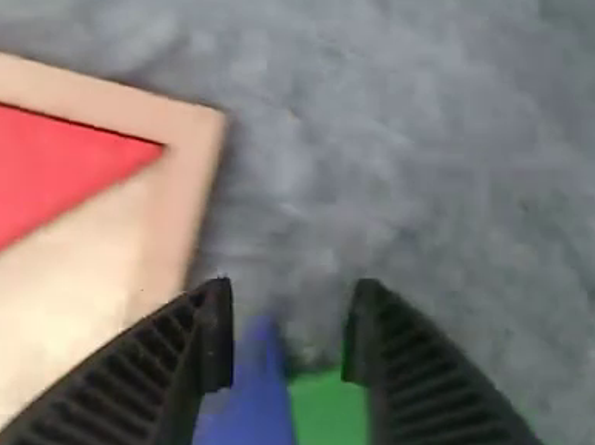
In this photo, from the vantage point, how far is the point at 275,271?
0.165 m

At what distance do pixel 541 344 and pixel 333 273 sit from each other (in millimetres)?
55

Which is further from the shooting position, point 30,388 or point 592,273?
point 592,273

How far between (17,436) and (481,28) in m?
0.139

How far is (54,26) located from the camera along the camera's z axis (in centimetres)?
15.4

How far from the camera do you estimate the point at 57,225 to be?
0.153 metres

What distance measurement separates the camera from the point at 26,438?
0.284ft

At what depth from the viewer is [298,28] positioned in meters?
0.164

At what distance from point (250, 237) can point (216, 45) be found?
0.046 meters

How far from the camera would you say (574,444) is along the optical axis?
7.09 inches

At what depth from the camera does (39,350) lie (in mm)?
153

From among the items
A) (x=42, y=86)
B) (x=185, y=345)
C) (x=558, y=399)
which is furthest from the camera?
(x=558, y=399)

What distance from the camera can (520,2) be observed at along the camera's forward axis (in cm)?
17.5

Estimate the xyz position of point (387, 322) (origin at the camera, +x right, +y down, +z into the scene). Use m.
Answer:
(0.015, 0.016, 0.117)

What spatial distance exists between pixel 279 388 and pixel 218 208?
4.3cm

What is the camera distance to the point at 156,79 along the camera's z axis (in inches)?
6.23

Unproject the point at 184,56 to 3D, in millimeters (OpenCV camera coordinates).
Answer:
(-26, -39, 159)

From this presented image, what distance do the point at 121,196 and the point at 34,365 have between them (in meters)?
0.042

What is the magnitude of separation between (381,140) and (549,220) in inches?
1.84

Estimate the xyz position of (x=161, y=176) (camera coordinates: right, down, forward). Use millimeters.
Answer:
(-30, -10, 153)

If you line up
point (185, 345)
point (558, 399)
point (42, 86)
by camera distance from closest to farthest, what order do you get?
point (185, 345) < point (42, 86) < point (558, 399)

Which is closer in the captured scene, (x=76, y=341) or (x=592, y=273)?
(x=76, y=341)
